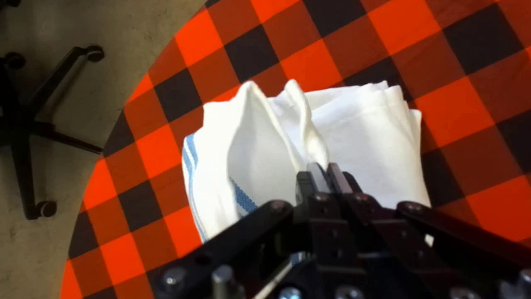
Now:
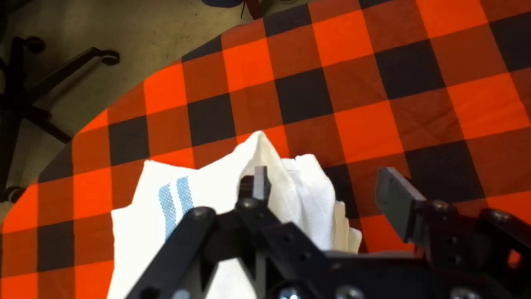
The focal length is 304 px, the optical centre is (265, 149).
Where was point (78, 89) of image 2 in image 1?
[72, 93]
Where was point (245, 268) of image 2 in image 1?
on the gripper
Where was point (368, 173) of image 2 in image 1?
[413, 59]
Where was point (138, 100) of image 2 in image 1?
[175, 56]
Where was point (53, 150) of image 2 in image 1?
[69, 158]
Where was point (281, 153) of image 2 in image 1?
[327, 64]
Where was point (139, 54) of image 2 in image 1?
[122, 42]
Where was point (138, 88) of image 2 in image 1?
[171, 44]
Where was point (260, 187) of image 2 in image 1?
moved
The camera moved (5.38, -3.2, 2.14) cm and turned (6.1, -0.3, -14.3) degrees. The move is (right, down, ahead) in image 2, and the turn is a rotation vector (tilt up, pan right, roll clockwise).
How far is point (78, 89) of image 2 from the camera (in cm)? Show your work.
Match in image 1: (72, 93)
Lens distortion: small
With the camera's turn undone = (72, 93) rotated by (-6.1, 0.3, 14.3) degrees = (94, 81)
Parallax in x = 94 - 78 = 16 px
Pixels from centre = 94 - 265 = -171 px
Depth = (focal length * move right - pixels from centre * move ahead) / parallax = (304 * 5.38 - (-171) * 2.14) / 16 = (1635.52 - (-365.94)) / 16 = 2001.46 / 16 = 125.1 cm
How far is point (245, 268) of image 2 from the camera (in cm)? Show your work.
Match in image 1: it moves with the camera, so can't triangulate
Estimated depth ≈ 12.2 cm
